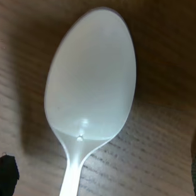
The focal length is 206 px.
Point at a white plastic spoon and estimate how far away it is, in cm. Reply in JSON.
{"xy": [91, 85], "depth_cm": 8.9}
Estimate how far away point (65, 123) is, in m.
0.10
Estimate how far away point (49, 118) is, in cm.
9.5
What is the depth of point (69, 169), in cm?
10.7
